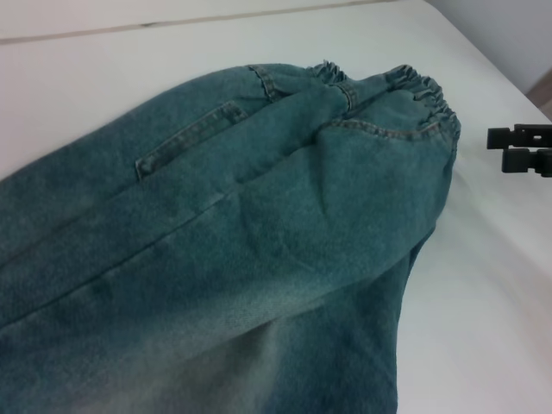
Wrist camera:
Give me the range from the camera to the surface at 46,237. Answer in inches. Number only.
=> 10.0
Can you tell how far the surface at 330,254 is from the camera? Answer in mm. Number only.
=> 323
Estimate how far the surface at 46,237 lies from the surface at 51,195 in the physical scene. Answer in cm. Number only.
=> 2.6
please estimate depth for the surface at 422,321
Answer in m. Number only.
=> 0.349
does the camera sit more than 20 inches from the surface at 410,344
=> No
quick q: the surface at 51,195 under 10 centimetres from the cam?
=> No
